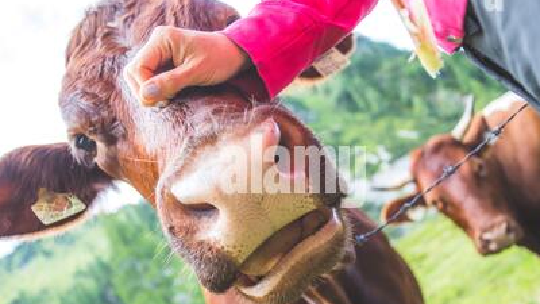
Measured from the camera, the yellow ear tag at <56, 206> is 44.6 inches away.
